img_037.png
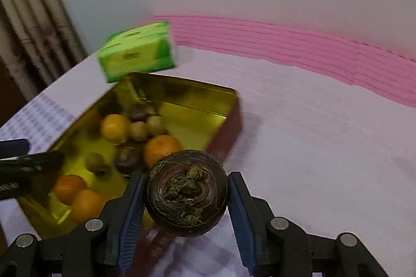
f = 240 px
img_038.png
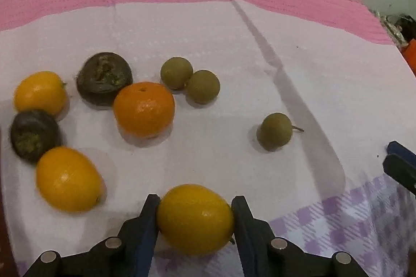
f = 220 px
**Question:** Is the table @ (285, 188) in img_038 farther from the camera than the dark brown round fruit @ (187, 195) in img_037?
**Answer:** yes

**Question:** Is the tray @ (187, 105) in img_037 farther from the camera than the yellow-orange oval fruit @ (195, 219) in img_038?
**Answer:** yes

